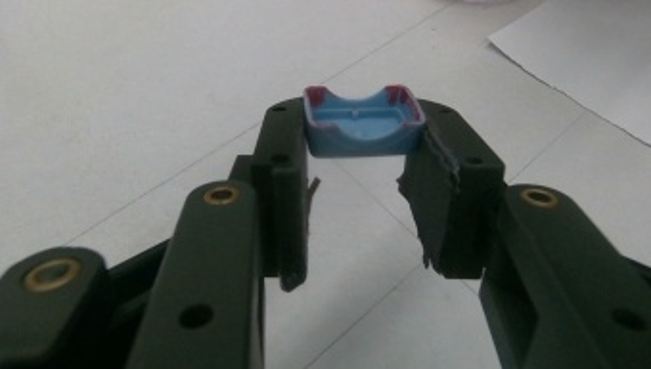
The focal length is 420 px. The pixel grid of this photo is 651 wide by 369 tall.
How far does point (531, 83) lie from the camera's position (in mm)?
189

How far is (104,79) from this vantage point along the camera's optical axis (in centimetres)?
20.1

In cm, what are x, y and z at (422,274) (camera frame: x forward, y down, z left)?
(14.3, 3.1, -3.3)

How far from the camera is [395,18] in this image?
8.61 inches

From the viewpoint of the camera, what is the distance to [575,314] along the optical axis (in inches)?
2.17

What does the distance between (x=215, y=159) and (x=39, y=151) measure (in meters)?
0.078

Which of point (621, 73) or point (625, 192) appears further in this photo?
point (621, 73)

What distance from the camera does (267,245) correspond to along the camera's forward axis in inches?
3.34

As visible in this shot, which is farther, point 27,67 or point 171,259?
point 27,67

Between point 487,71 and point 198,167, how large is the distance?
13.9cm

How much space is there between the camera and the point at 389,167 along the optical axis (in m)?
0.167

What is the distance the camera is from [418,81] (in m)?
0.193

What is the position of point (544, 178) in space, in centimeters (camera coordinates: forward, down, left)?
(16.2, -0.2, -8.6)

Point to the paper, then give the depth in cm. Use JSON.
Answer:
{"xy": [632, 60], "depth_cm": 19.4}

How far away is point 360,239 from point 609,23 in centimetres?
17.8

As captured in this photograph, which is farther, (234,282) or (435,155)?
(435,155)

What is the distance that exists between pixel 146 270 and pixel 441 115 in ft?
0.251

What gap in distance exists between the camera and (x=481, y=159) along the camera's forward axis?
0.085 metres

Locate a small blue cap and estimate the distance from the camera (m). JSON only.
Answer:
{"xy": [364, 125], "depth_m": 0.108}
